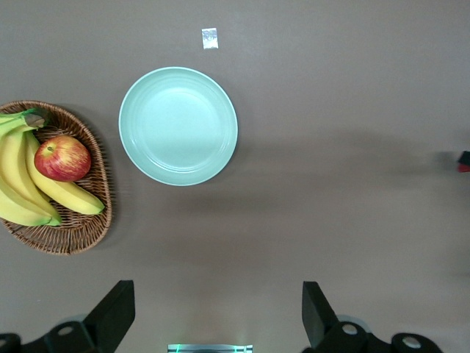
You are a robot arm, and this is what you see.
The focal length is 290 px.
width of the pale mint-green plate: 198 mm
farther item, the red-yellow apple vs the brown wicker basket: the brown wicker basket
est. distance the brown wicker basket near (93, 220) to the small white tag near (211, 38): 392 mm
